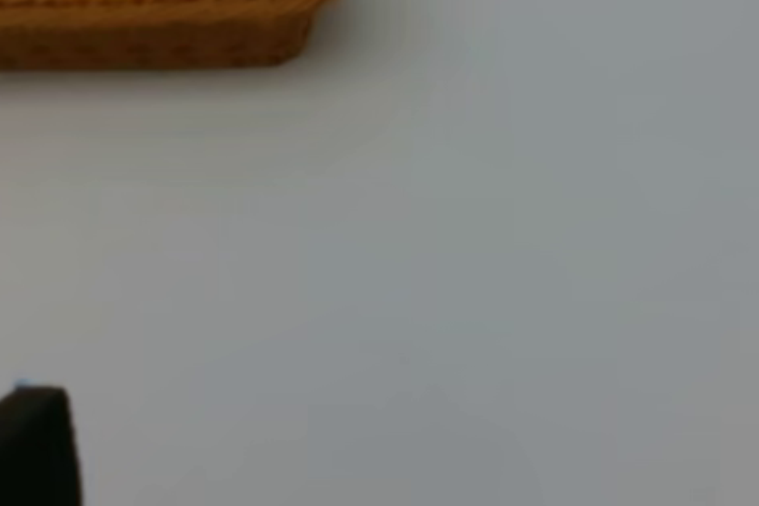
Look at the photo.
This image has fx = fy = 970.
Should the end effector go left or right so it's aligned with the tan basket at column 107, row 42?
Left
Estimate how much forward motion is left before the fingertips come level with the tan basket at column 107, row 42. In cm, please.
39.0 cm
